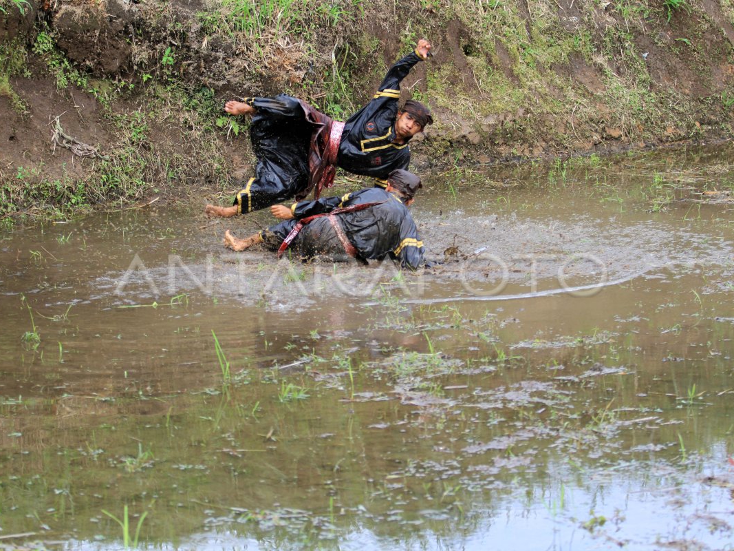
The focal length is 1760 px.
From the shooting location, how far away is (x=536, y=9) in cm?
2171

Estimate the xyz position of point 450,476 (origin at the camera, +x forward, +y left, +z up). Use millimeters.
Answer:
(6427, -303, -731)

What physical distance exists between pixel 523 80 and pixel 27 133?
23.5 ft

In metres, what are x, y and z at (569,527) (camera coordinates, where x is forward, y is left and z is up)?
(5.96, -0.68, -0.85)

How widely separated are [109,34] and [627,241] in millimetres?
5307

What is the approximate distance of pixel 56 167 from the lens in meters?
15.1

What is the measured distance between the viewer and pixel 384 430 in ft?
23.2

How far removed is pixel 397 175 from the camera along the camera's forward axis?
12.9 metres

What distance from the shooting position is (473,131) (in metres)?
19.0

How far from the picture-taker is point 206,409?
7.45 m

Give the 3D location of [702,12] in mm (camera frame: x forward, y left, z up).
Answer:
(24425, -4639, 3634)

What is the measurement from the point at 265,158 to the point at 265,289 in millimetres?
2696

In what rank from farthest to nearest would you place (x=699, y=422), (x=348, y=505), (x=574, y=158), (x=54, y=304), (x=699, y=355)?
(x=574, y=158), (x=54, y=304), (x=699, y=355), (x=699, y=422), (x=348, y=505)

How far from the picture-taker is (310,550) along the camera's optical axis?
563 cm

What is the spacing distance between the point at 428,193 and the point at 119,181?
296 centimetres

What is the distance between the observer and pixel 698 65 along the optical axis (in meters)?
23.5

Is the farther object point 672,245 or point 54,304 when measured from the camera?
point 672,245

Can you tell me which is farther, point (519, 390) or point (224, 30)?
point (224, 30)

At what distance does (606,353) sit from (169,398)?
2.30 meters

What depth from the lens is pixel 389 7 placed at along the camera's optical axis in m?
19.0

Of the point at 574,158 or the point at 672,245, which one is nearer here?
the point at 672,245

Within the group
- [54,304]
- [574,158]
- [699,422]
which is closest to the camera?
[699,422]

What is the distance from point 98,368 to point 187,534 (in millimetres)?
2681
